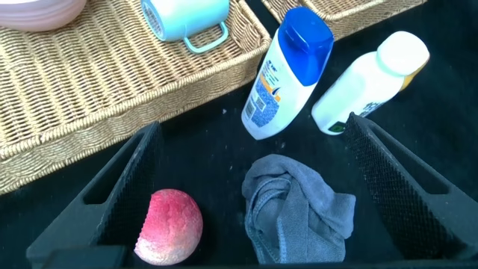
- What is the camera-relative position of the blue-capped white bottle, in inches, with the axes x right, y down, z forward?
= 2.0, -2.4, 7.5
